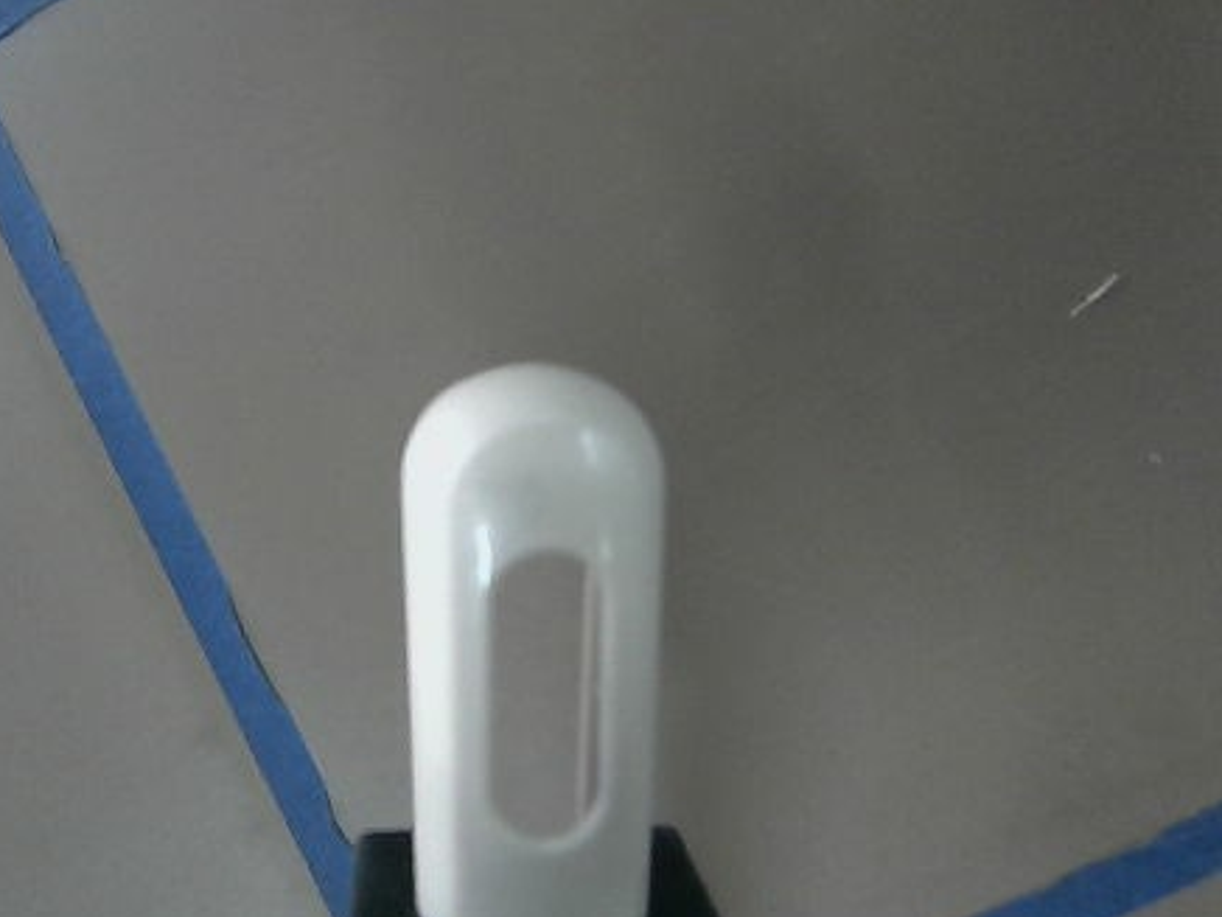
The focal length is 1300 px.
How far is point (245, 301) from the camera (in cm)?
25.0
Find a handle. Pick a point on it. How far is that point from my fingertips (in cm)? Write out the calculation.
Where the fingertips would meet: at (520, 913), depth ≈ 16.0 cm
Handle: at (533, 461), depth ≈ 13.2 cm
Ahead = object depth - fingertip depth = 13.2 - 16.0 = -2.8 cm
Right of the fingertips ≈ -0.1 cm
Down from the fingertips ≈ -5.6 cm
Total distance = √(ahead² + right² + down²) = √((-2.8)² + (-0.1)² + (-5.6)²) = 6.3 cm
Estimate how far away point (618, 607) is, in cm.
13.5
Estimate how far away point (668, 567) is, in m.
0.232
